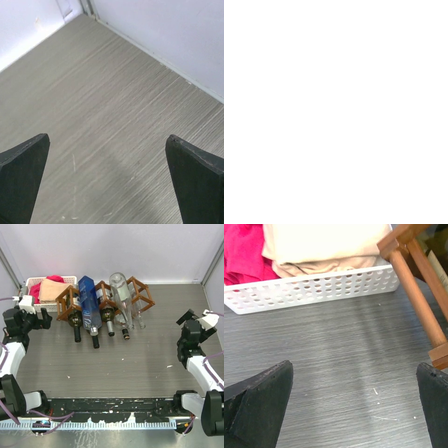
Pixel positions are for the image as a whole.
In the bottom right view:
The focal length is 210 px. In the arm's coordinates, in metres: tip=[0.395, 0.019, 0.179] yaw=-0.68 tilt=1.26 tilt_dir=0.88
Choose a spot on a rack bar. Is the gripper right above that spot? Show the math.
Rack bar: at (423, 305)
Spot straight below the gripper: (350, 395)
Offset right in the image ~ 0.058 m
Offset up in the image ~ 0.054 m
Image right, in the arm's axes = (cos(yaw), sin(yaw)) = (cos(-0.68), sin(-0.68)) = (0.778, -0.629)
Image up, in the arm's axes = (-sin(yaw), cos(yaw)) = (0.629, 0.778)
Move = offset right * image right + offset up * image up = 0.058 * (0.778, -0.629) + 0.054 * (0.629, 0.778) = (0.079, 0.006) m
New position = tip + move = (0.395, 0.019) + (0.079, 0.006) = (0.474, 0.025) m
Length of the move = sqrt(0.079**2 + 0.006**2) = 0.079 m
Lined up (within 0.02 m)? 0.079 >= 0.02, so no
